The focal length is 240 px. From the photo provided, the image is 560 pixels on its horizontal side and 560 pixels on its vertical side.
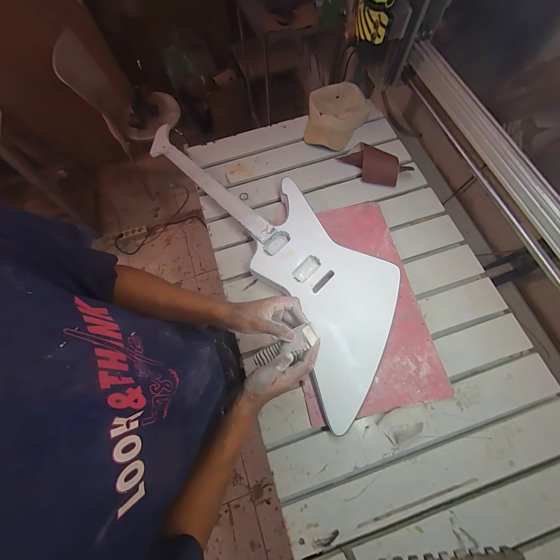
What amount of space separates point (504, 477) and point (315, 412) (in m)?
0.406

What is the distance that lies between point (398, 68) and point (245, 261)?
699 millimetres

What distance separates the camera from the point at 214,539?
1.092 metres

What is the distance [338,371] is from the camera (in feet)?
1.788

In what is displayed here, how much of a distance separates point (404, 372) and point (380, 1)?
86.1 cm

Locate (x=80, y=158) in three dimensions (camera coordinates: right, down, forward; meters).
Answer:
(-1.366, -0.832, 1.631)

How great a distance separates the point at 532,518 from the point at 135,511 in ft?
2.372

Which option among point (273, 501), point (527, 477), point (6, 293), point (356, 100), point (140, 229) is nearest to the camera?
point (6, 293)

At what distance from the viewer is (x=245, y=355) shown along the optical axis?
60.3 cm

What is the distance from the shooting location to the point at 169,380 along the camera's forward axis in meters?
0.305

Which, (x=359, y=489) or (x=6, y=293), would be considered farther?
(x=359, y=489)

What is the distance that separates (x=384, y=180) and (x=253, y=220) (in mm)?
427

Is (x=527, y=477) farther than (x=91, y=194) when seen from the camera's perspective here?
No

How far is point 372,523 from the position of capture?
49.0cm

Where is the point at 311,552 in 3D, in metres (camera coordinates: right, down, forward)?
(0.063, 0.546, 0.478)

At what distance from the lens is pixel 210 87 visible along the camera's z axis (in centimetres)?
149.8

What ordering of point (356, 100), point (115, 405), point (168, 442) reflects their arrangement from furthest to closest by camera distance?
point (356, 100), point (168, 442), point (115, 405)

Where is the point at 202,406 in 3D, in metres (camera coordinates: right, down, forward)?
(-0.130, 0.211, 0.399)

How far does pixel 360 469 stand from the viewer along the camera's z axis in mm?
519

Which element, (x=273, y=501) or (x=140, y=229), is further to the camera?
(x=140, y=229)

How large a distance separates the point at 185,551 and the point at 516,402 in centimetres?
70.9

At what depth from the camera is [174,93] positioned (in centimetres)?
158.1

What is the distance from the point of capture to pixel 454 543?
1.549 feet
